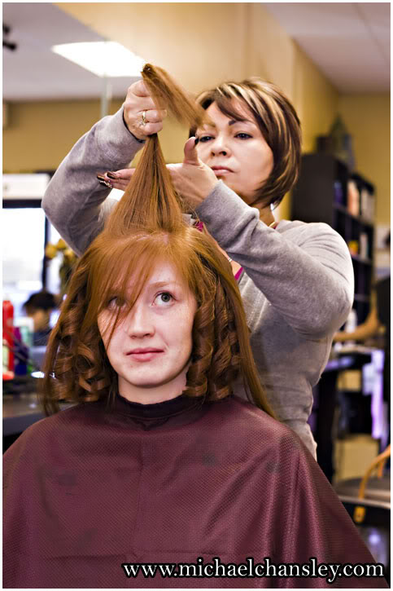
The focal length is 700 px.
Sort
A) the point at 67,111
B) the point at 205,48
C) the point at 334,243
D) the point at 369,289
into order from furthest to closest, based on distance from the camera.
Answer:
1. the point at 369,289
2. the point at 205,48
3. the point at 67,111
4. the point at 334,243

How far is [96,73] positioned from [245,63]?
1.80 m

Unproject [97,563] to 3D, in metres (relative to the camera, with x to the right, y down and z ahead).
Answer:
(-0.15, 0.40, 1.03)

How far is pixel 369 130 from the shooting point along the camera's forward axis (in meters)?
7.16

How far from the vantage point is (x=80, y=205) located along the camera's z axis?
119cm

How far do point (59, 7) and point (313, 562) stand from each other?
2.32 m

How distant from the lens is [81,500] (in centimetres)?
109

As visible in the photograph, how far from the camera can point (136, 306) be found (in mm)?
1063

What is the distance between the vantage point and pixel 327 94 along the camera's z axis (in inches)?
264

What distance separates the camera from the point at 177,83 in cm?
102

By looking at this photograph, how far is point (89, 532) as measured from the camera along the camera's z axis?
1057mm

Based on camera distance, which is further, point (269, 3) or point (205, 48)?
point (269, 3)

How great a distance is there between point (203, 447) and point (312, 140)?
17.8ft

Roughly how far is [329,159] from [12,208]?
3738 mm

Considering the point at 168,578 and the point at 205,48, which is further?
the point at 205,48

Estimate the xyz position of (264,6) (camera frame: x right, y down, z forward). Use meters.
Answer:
(0.46, -1.94, 4.70)

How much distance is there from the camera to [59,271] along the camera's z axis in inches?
106

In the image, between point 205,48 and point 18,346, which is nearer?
point 18,346

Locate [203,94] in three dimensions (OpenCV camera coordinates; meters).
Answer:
(0.01, -0.38, 1.31)

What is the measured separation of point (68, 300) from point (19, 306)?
1.52 meters

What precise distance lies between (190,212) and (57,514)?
52 cm

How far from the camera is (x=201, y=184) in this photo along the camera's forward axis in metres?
1.03

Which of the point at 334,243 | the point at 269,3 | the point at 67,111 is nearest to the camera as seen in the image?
the point at 334,243
